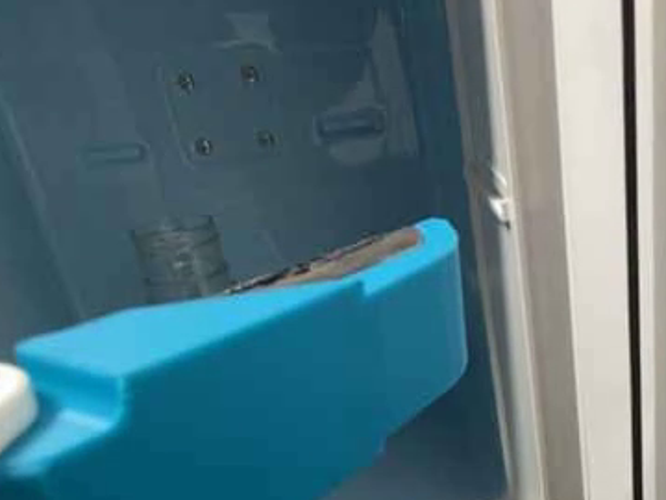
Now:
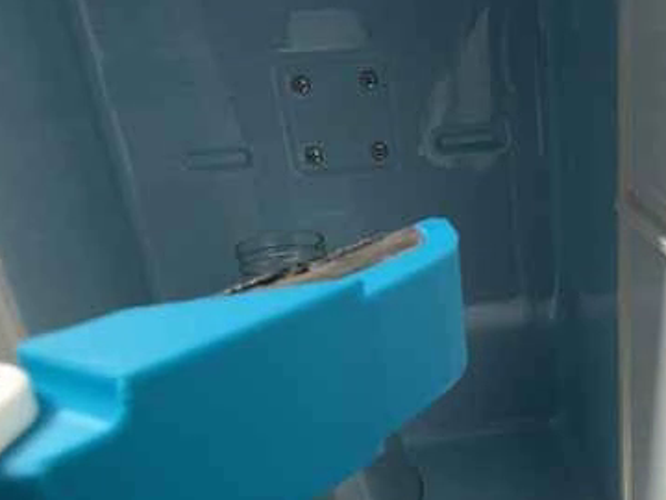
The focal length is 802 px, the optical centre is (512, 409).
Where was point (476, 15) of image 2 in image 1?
[344, 12]
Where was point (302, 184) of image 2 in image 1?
[196, 173]
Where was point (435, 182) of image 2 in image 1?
[321, 166]
